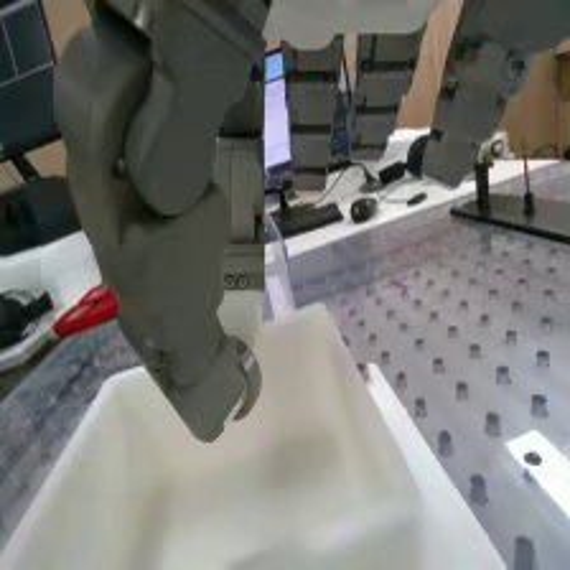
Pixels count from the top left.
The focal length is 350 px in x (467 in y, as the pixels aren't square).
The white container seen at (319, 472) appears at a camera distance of sixteen centimetres.
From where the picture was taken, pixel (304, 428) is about eighteen centimetres away.
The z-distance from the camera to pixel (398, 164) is one hundred eighteen centimetres.
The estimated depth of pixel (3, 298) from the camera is eighty-one centimetres.
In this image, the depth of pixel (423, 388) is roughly twenty centimetres.
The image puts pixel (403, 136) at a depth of one hundred twenty centimetres.
